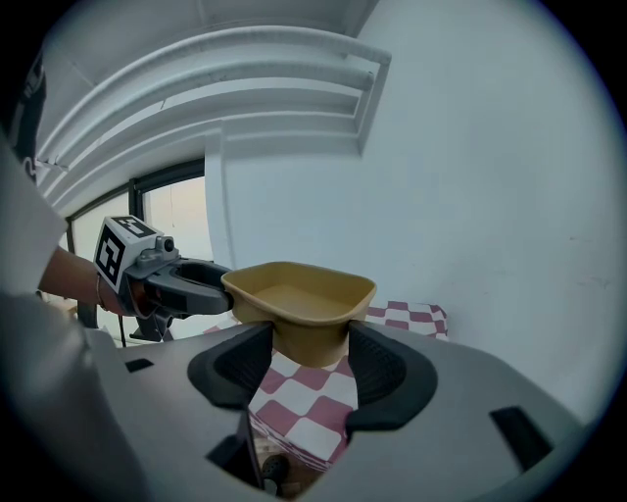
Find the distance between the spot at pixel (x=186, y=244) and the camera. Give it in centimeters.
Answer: Looks like 100.1 centimeters.
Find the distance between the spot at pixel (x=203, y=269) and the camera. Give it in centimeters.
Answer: Looks like 18.9 centimeters.
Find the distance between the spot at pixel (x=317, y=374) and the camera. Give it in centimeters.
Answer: Looks like 31.5 centimeters.
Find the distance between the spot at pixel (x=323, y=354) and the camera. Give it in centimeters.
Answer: Looks like 9.4 centimeters.
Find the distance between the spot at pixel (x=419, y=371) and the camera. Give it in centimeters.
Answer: Looks like 3.8 centimeters.
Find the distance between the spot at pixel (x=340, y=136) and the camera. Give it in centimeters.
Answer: Looks like 91.7 centimeters.
